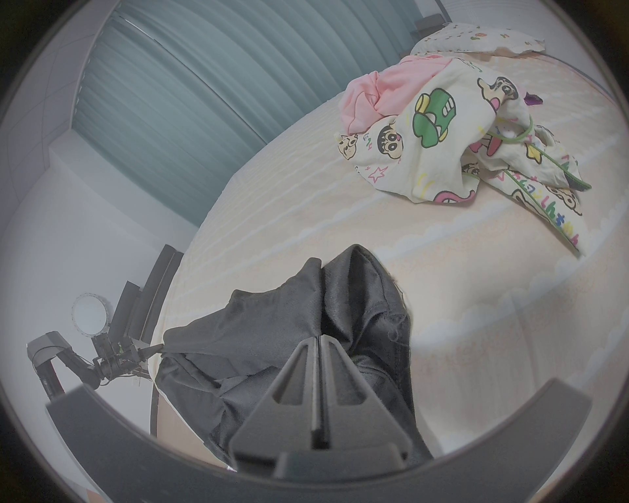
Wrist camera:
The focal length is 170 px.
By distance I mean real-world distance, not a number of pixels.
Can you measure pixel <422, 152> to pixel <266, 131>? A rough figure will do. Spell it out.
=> One hundred fifty-seven centimetres
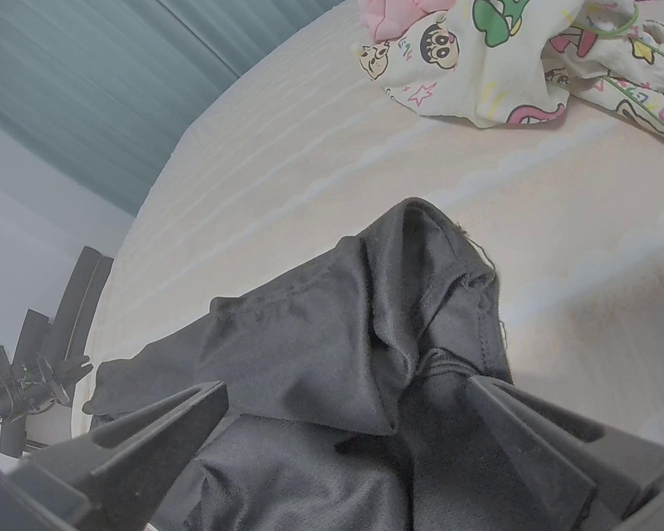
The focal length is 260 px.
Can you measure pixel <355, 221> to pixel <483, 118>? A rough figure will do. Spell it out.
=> Eleven centimetres
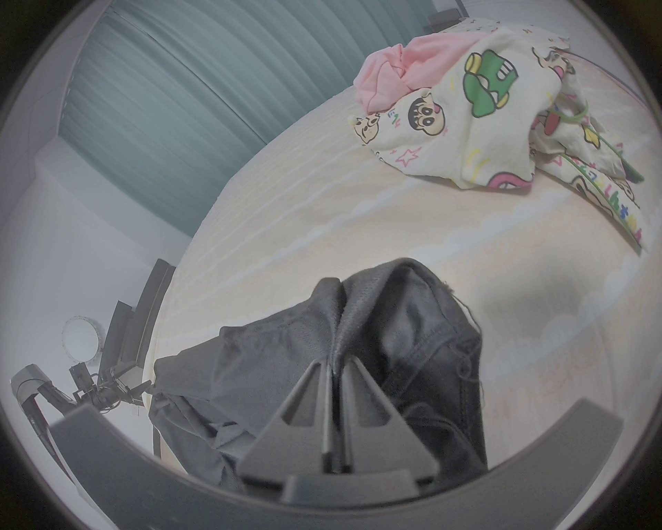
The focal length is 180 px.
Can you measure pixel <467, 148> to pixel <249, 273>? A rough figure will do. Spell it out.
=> Twenty-seven centimetres
